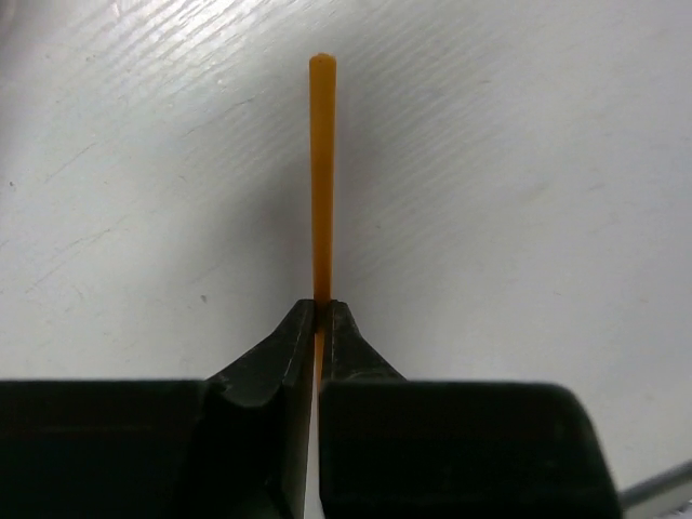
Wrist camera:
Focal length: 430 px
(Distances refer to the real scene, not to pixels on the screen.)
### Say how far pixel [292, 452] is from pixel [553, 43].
That's roughly 13.9 cm.

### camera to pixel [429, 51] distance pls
Its depth is about 12.8 cm.

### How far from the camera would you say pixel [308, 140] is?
Roughly 13.6 cm from the viewpoint.

